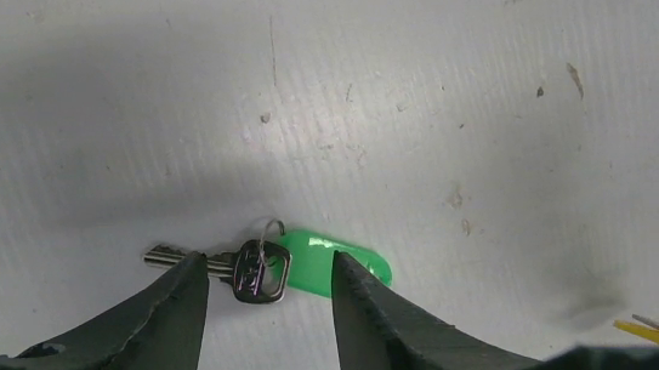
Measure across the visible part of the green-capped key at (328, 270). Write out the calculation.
Actual span ≈ 2.2 cm
Endpoints: (322, 295), (337, 240)
Span in pixels = sqrt((337 - 322)^2 + (295 - 240)^2) = 57 px
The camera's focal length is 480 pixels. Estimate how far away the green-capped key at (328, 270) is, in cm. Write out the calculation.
Distance = focal length * actual span / span in pixels = 480 * 2.2 / 57 = 18.5 cm
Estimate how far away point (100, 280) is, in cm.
16.8
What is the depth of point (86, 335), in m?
0.08
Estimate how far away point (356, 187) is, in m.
0.18
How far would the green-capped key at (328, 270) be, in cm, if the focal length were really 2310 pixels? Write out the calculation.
Distance = focal length * actual span / span in pixels = 2310 * 2.2 / 57 = 89.2 cm
